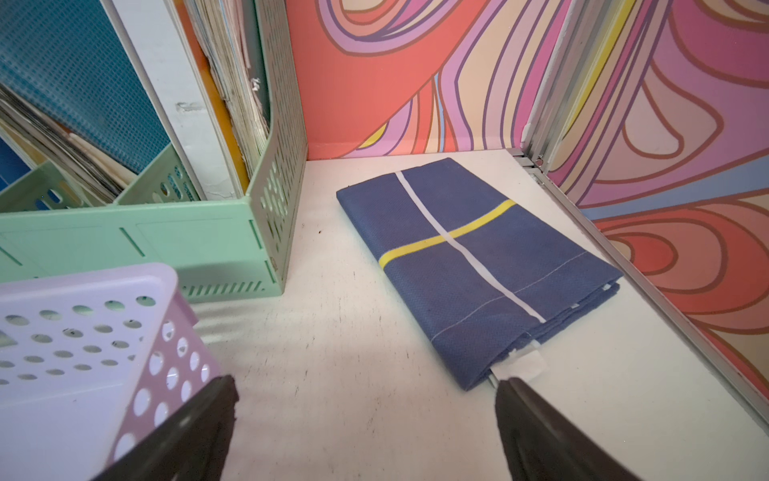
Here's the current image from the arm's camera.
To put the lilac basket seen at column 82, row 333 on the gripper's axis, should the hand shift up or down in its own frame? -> Down.
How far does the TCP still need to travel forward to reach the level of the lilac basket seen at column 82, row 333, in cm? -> 5.4 cm.
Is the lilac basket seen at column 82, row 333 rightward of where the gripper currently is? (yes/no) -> No.
